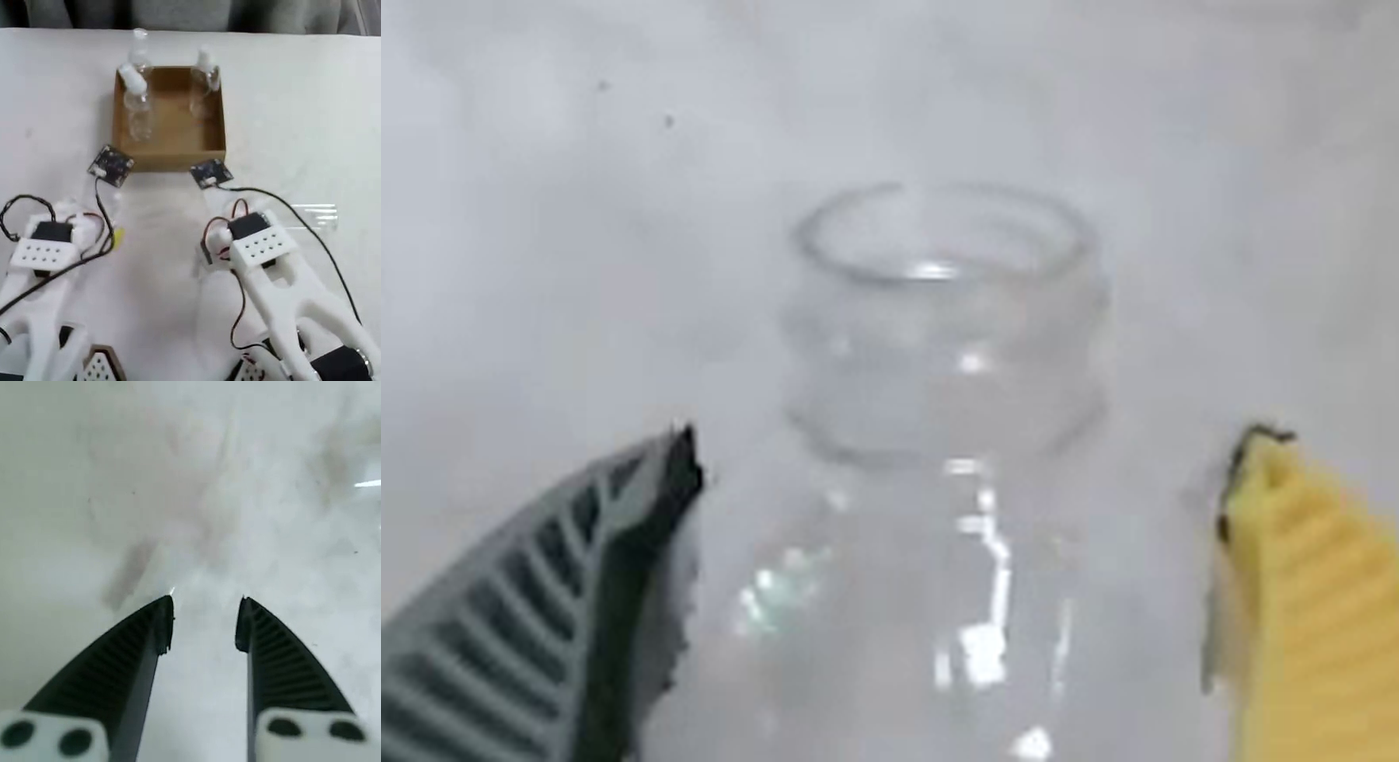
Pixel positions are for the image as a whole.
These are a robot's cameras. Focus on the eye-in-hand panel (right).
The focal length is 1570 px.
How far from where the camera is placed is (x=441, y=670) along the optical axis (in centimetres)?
10.3

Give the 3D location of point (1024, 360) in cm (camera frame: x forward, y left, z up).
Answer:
(15.0, -1.3, 0.2)

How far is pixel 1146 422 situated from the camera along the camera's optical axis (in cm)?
15.1

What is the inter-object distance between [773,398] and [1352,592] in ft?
0.206

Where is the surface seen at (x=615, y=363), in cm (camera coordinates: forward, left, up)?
(15.9, 2.8, 0.2)

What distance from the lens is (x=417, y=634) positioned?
0.106 meters

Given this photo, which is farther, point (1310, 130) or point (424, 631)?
point (1310, 130)

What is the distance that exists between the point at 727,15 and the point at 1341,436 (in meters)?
0.072

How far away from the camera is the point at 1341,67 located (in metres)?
0.146

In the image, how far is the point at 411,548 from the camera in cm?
16.4

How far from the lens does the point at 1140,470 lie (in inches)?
5.90

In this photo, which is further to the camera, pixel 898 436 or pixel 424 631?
pixel 898 436

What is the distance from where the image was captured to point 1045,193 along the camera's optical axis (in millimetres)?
151

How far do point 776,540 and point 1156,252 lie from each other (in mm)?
45

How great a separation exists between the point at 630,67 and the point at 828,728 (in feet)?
0.221

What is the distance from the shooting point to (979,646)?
149mm
